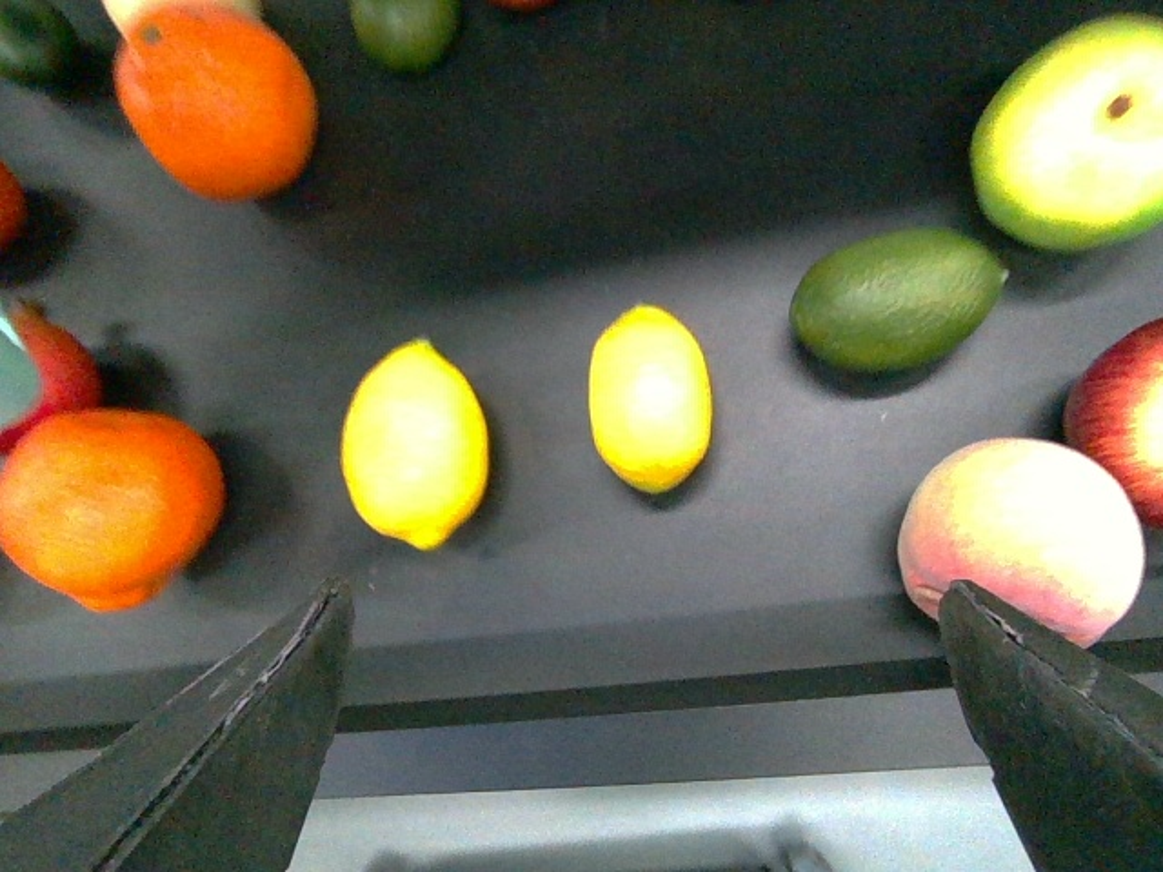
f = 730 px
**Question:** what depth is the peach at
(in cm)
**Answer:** About 20.6 centimetres.

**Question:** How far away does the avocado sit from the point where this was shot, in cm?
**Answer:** About 26.1 centimetres.

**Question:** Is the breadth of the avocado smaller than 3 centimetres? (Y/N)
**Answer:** N.

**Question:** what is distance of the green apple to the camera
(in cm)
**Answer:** About 24.6 centimetres.

